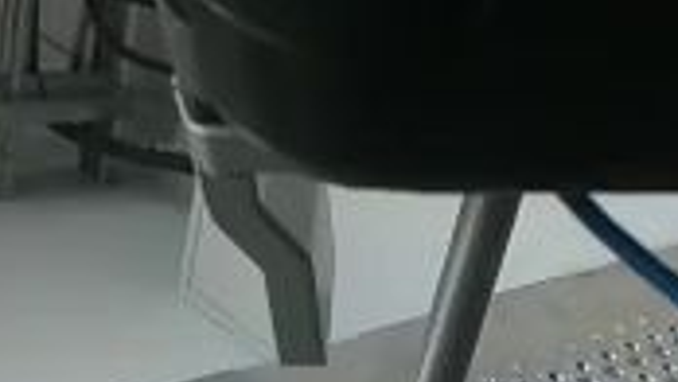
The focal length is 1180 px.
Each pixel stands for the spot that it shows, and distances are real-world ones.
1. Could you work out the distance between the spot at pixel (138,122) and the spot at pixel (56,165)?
about 0.17 m
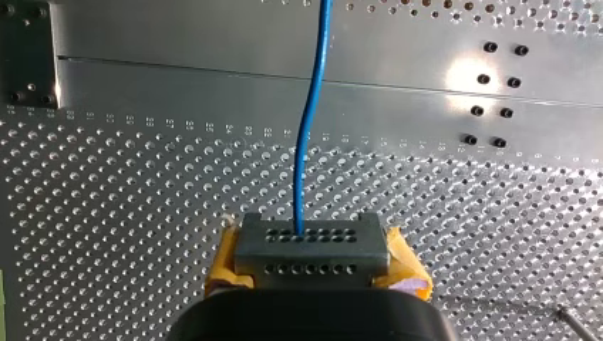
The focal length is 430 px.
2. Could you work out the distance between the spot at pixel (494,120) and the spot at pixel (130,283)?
about 0.43 m
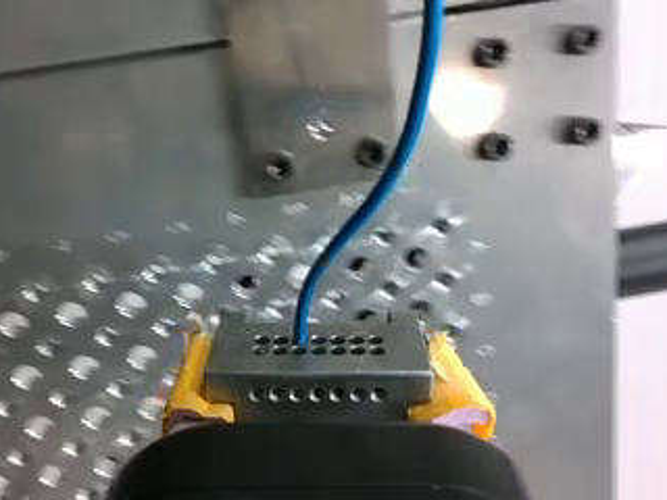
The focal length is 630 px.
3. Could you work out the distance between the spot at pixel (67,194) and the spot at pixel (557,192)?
about 0.17 m
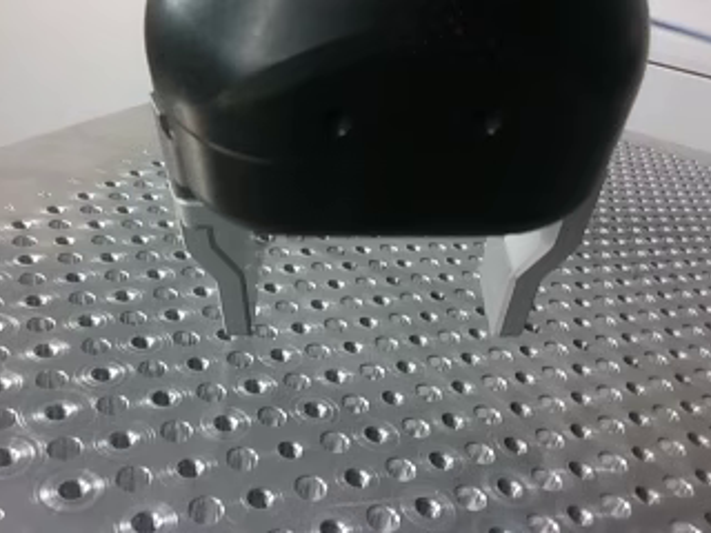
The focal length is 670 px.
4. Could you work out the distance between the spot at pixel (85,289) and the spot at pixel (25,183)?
about 0.09 m
